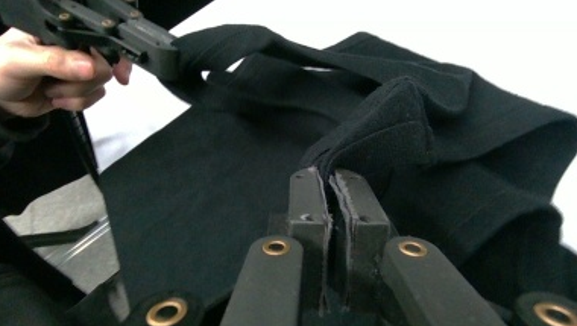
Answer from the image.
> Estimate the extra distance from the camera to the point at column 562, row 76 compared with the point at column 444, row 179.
0.036 m
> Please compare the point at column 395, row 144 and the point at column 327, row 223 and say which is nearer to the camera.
the point at column 327, row 223
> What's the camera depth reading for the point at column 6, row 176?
1.151 m
